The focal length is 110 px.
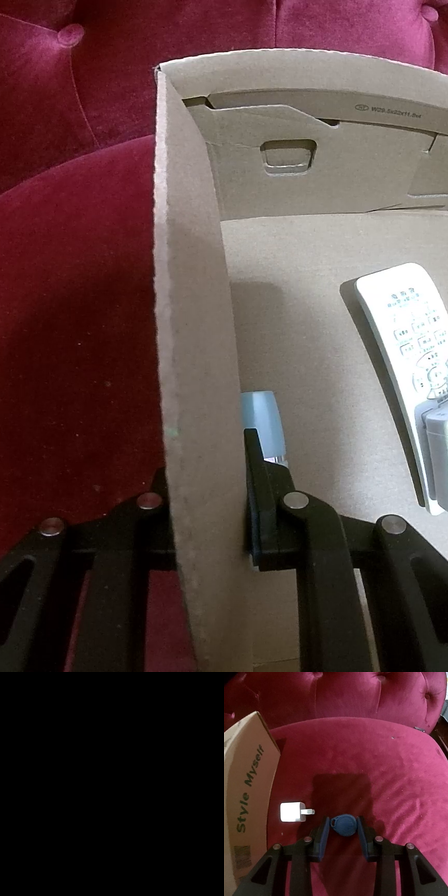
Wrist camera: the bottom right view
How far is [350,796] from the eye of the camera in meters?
0.158

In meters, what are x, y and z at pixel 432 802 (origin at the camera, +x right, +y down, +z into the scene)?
(0.192, 0.034, 0.145)

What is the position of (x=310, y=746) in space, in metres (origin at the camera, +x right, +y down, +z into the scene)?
(-0.052, -0.077, 0.205)

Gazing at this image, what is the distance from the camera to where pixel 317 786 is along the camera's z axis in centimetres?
16.8

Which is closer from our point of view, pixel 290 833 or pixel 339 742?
pixel 290 833

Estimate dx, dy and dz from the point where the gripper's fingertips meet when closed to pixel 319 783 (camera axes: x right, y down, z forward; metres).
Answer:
(-0.037, -0.046, 0.044)

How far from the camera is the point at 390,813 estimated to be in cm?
14.5

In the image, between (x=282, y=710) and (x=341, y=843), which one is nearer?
(x=341, y=843)

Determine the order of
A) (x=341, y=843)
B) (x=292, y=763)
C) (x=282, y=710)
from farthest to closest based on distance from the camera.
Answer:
(x=282, y=710) → (x=292, y=763) → (x=341, y=843)

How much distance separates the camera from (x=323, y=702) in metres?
0.235

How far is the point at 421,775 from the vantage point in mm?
168

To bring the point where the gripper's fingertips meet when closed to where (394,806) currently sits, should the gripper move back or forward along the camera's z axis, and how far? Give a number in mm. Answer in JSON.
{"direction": "forward", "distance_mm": 23}

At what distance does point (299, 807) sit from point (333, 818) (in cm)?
4.7

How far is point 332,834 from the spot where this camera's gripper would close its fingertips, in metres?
0.033

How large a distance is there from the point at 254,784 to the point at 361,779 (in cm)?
16.7

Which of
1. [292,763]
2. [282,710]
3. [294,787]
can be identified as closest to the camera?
[294,787]

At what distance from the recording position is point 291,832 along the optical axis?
14.0 centimetres

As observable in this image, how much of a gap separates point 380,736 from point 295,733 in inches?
8.16

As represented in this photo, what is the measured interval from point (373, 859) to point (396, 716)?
0.370m

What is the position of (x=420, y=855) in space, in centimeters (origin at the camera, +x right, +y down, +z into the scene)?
(5.8, 4.8, 4.3)

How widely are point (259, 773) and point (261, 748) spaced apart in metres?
0.040

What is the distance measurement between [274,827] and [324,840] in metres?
0.112

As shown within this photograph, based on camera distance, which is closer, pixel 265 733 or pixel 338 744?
pixel 265 733

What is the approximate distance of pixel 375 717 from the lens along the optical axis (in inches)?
10.35

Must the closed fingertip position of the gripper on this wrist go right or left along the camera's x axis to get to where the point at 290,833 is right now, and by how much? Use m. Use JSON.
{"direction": "left", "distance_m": 0.082}

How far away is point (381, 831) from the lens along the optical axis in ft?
0.447

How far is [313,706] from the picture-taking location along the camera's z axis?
243mm
